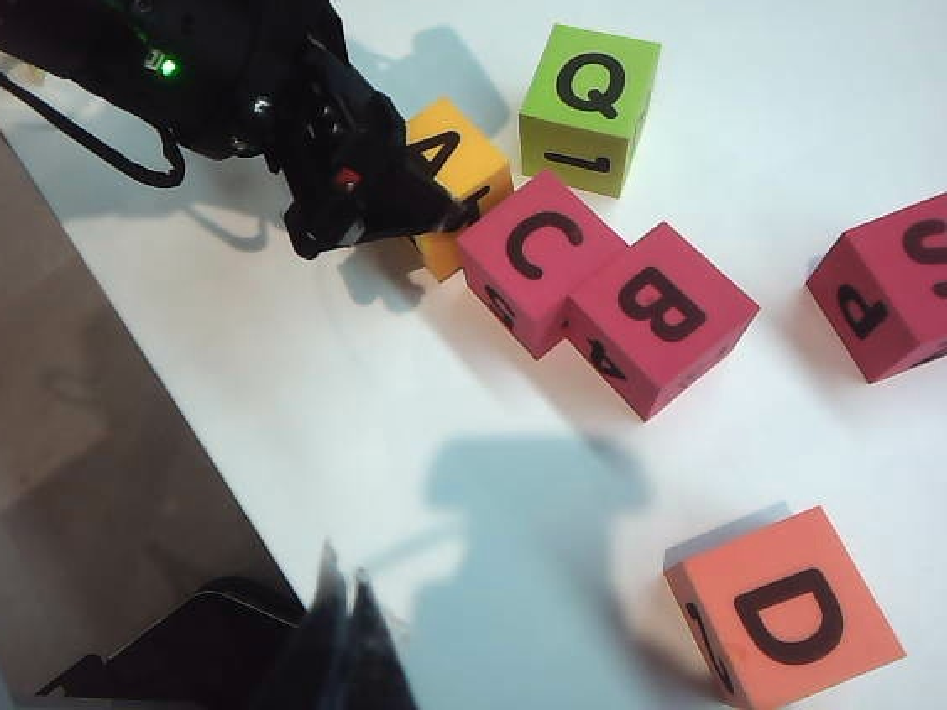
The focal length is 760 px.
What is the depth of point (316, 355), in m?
0.37
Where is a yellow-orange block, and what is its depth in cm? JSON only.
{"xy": [470, 168], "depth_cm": 33.2}
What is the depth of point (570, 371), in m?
0.34
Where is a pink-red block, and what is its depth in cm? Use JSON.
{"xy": [877, 286], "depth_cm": 28.8}
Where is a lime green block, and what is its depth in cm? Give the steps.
Pixel: (583, 113)
Edge pixels: (528, 93), (642, 121)
Apparent size = sqrt((642 - 528)^2 + (121 - 93)^2) = 117 px
Real size: about 5.1 cm
Depth = focal length * real size / apparent size = 760 * 5.1 / 117 = 33.1 cm
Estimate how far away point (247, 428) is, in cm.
35.9
